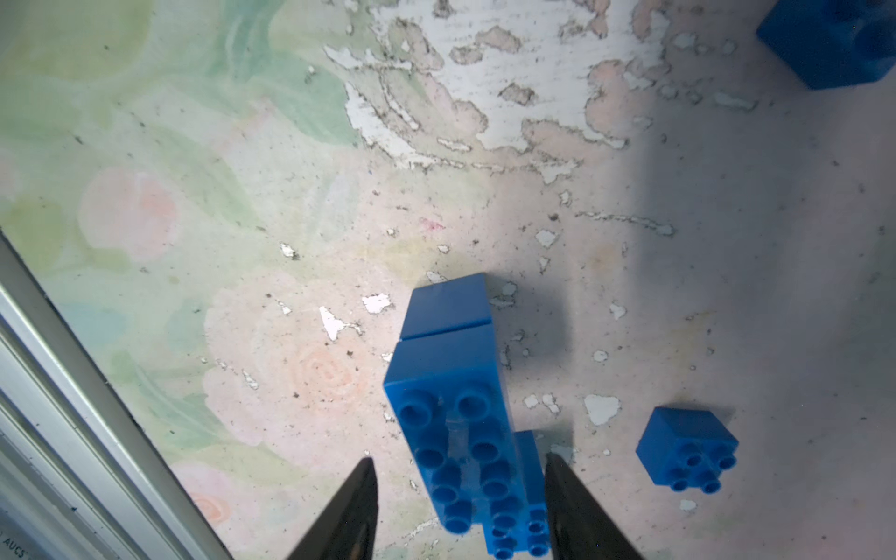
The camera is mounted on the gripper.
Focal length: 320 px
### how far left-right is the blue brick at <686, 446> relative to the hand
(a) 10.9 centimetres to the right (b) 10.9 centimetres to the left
(a)

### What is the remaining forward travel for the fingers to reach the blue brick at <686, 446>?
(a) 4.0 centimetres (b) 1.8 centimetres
(a)

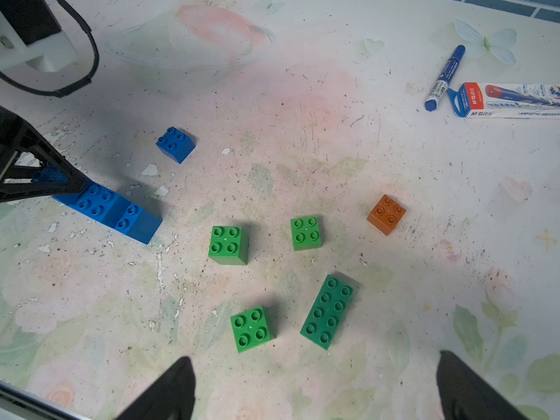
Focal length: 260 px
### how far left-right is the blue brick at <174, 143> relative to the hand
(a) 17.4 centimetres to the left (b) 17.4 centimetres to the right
(a)

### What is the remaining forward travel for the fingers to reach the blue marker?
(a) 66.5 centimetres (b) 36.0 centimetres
(b)

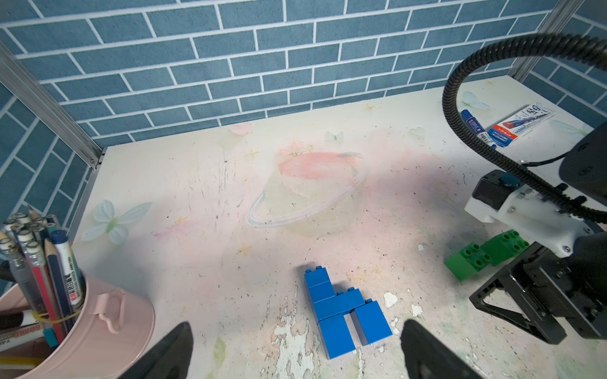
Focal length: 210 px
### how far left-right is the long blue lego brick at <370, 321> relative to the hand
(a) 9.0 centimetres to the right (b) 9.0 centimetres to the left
(a)

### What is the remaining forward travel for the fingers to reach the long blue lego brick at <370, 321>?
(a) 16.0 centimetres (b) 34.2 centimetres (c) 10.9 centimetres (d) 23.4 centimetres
(c)

